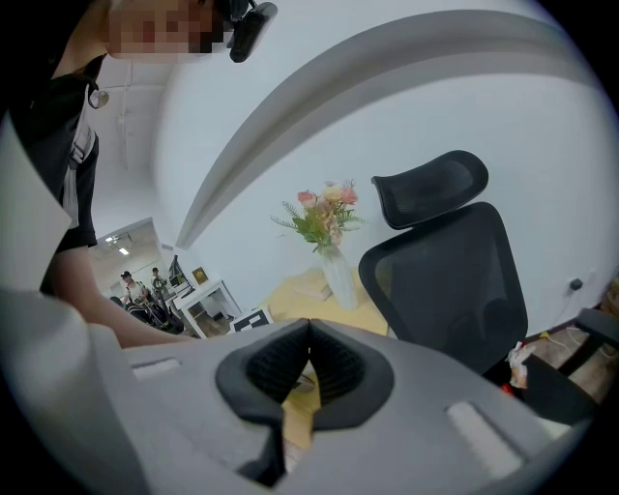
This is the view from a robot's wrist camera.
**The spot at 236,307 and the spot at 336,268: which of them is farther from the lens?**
the spot at 236,307

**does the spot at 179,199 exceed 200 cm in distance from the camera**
nope

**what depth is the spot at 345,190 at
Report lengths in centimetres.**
28.3 cm

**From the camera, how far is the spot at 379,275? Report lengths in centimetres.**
35.2 cm

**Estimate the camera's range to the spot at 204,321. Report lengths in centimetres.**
232.8 cm

